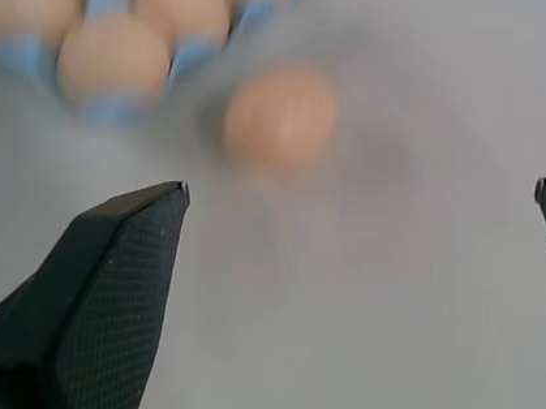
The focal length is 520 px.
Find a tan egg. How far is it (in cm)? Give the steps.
Position in the image: (114, 55)
Opposite edges: (59, 56), (170, 58)
Size in pixels = sqrt((170 - 59)^2 + (58 - 56)^2) = 111 px
Physical size ≈ 4.4 cm
Distance from the camera = focal length * physical size / size in pixels = 520 * 4.4 / 111 = 20.6 cm
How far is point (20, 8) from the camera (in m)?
0.223
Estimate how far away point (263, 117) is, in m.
0.208
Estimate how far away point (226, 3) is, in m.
0.257
